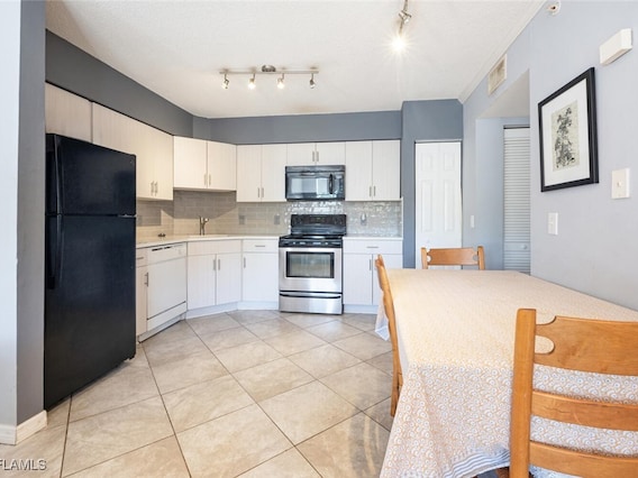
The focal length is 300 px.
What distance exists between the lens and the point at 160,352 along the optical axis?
2.60 metres

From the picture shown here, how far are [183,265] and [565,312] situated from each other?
327cm

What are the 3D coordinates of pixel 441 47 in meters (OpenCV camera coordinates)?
(0.97, -1.51, 2.32)

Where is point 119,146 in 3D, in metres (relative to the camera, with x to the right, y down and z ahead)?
(-1.86, -0.87, 2.84)

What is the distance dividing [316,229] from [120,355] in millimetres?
2487

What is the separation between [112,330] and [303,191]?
96.2 inches

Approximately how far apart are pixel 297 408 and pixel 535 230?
1.86 metres

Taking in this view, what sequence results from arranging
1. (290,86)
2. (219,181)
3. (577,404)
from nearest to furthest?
(577,404), (290,86), (219,181)

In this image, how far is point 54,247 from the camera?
1.72 m

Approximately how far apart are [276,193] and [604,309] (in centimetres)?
341

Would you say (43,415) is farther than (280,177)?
No

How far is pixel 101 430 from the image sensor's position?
64.1 inches

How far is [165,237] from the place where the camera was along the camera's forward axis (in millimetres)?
3713

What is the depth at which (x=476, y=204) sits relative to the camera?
9.59 feet

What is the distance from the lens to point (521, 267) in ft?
9.40

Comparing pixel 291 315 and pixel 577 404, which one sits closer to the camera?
pixel 577 404

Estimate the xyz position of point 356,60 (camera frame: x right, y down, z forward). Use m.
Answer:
(0.32, -1.53, 2.53)

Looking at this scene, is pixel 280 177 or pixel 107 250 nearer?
pixel 107 250

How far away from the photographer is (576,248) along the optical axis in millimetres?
1483

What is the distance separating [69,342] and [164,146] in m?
2.31

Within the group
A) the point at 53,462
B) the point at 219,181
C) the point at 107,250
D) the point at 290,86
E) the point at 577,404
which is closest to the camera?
the point at 577,404

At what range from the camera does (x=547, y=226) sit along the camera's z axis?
174 cm

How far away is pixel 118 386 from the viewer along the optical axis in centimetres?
207
